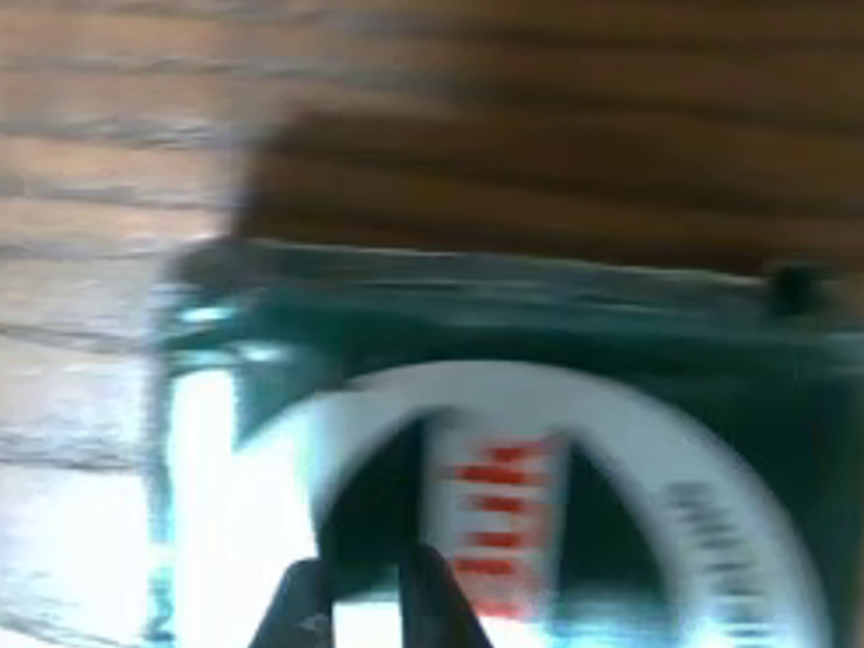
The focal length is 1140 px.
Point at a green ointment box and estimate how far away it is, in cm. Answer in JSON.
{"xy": [596, 425], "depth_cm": 9.6}
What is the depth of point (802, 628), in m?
0.097
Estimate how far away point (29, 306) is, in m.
0.127
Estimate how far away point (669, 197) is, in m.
0.113
